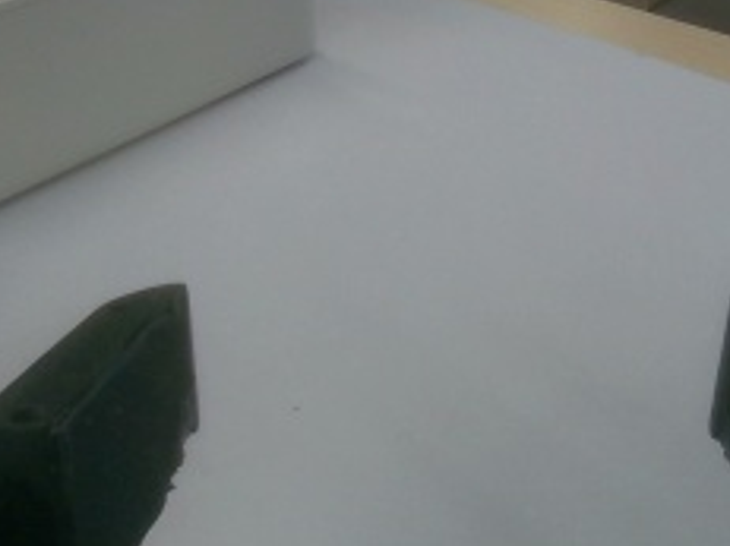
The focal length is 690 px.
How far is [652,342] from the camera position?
0.827 ft

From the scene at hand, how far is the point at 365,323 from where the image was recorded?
0.276 metres

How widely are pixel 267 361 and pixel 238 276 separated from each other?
0.052 meters

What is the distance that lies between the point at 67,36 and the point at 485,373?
0.253 meters

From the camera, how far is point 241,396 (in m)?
0.257

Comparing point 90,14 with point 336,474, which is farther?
point 90,14

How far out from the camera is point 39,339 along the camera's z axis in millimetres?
287

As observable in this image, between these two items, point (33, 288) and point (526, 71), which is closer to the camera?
point (33, 288)

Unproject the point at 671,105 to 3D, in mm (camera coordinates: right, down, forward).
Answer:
(164, -90, 361)

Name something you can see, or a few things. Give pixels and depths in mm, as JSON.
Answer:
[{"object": "bin", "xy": [39, 86], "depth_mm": 337}]

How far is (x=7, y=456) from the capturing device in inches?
2.52

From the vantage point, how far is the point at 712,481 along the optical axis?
211 millimetres

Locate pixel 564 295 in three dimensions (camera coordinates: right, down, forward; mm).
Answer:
(81, 9, 275)

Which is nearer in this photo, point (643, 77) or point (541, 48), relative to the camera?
point (643, 77)

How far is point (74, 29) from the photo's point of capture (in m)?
0.333

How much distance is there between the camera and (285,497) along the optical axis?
0.741ft

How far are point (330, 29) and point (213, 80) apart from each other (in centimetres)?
10.6

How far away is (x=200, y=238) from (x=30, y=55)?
0.386 ft
